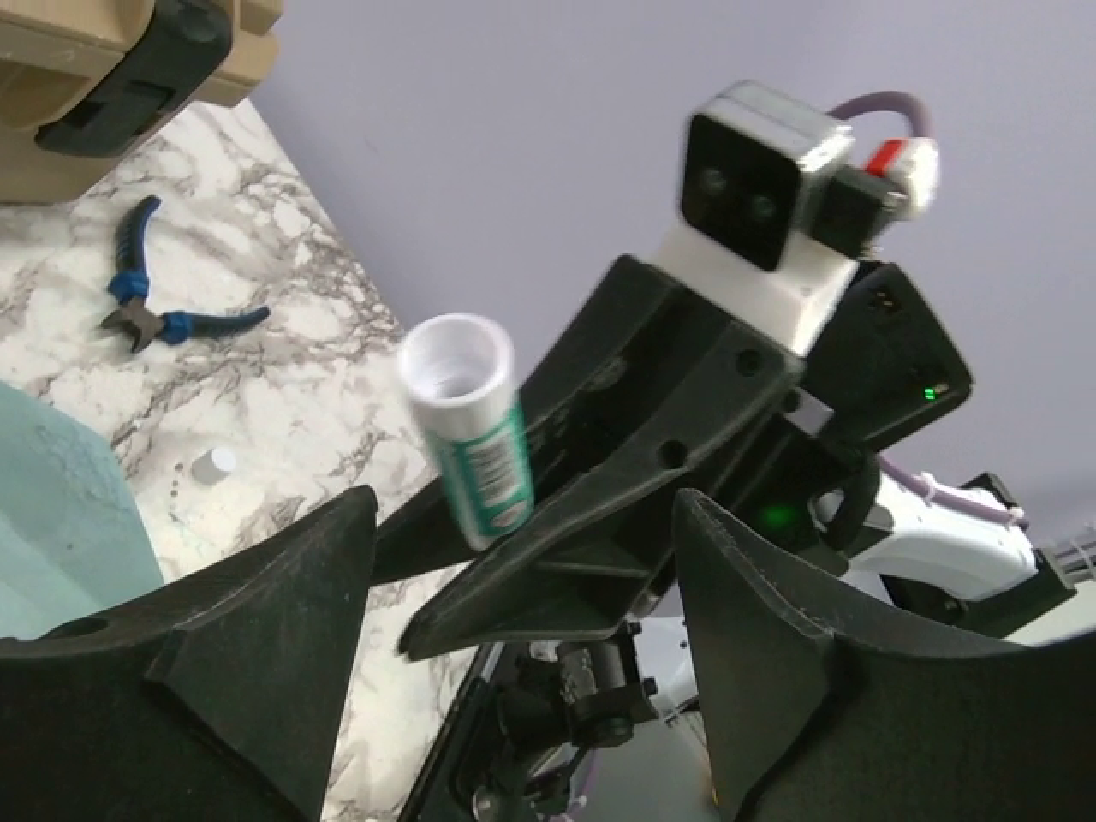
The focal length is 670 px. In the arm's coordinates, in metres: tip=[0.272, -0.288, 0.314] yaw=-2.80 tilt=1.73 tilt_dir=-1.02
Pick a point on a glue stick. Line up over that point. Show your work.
Glue stick: pixel (454, 360)
Going straight down, the gripper lands at: (507, 513)
Gap right in the picture ≈ -0.039 m
Gap up in the picture ≈ -0.007 m (measured parallel to the ground, though from here the point appears above the landing spot)
Picture right, in the arm's axes = (cos(yaw), sin(yaw)) = (cos(-2.80), sin(-2.80)) = (-0.942, -0.335)
Picture up, in the arm's axes = (-sin(yaw), cos(yaw)) = (0.335, -0.942)
Move = gap right × picture right + gap up × picture up = -0.039 × (-0.942, -0.335) + (-0.007) × (0.335, -0.942) = (0.034, 0.020) m
Goal = tip + move = (0.272, -0.288) + (0.034, 0.020) = (0.306, -0.268) m
Length of the move = √(0.034² + 0.020²) = 0.039 m
Lined up to begin with (within 0.02 m)? 0.039 ≥ 0.02, so no
